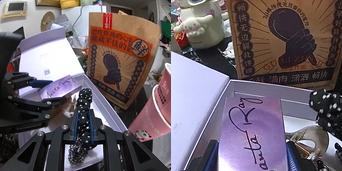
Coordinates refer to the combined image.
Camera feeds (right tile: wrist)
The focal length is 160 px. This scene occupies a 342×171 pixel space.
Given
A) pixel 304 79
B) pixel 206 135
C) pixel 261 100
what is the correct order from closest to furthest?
pixel 261 100
pixel 206 135
pixel 304 79

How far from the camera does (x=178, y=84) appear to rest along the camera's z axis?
174mm

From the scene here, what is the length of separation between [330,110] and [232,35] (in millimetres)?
123

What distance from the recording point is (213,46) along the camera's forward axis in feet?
1.21

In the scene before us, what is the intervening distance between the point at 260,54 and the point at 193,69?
0.284 feet

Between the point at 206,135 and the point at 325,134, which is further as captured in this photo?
the point at 206,135

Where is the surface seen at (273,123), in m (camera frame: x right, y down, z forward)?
(0.013, 0.029, 0.120)

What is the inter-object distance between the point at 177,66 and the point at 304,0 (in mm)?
169

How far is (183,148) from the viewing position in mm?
136

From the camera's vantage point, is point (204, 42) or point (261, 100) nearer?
point (261, 100)

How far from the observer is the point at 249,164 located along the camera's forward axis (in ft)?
0.32

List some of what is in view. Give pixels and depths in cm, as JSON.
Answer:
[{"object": "open white box", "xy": [303, 103], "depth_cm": 19.5}, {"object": "purple carton", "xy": [252, 148], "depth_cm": 10.6}]

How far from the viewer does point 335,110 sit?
0.10 meters

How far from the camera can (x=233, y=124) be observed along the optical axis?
0.388ft

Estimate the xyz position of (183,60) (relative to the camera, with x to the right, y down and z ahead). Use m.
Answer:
(-0.096, -0.035, 0.196)

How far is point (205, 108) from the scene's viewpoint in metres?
0.17

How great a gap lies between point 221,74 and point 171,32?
28.1 centimetres

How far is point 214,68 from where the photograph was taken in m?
0.32
